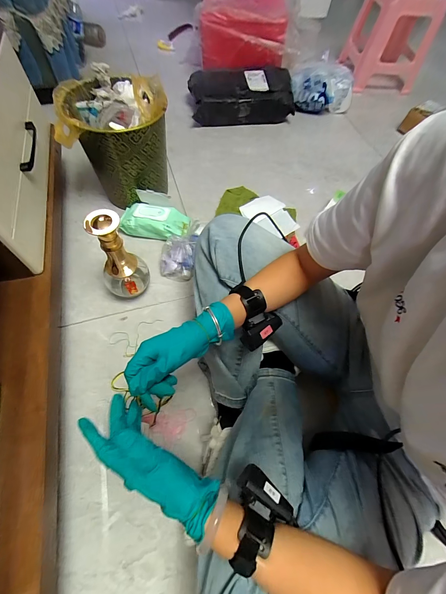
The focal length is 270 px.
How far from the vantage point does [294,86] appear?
3.328 feet

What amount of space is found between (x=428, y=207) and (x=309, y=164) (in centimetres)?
86.0

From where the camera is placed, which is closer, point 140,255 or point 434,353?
point 434,353

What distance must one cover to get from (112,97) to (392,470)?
98.5 cm

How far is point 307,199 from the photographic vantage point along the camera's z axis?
34.33 inches

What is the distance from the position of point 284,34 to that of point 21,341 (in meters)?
1.432

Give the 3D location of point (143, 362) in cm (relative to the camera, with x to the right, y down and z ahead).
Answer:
(-10.1, 8.3, 33.7)

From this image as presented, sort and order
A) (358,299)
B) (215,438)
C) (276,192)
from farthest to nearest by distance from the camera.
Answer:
1. (276,192)
2. (215,438)
3. (358,299)

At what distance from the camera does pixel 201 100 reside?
94.6cm

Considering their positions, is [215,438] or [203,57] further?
[203,57]

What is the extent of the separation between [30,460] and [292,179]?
3.239 feet

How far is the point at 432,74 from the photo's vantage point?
1168mm

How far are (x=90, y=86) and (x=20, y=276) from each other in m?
0.521

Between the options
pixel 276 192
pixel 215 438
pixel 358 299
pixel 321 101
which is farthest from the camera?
pixel 321 101

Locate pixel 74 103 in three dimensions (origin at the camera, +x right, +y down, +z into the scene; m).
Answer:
(-0.369, -0.483, 0.661)

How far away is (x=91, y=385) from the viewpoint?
0.570 meters

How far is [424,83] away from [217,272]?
147.8cm

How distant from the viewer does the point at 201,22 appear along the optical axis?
102.6 centimetres

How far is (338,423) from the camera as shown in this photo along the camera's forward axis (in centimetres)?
47.0

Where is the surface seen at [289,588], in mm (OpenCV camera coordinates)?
(65, 286, 261)

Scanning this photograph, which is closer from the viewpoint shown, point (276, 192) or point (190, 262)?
point (190, 262)

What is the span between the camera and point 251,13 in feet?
3.401

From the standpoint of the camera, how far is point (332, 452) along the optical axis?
440mm
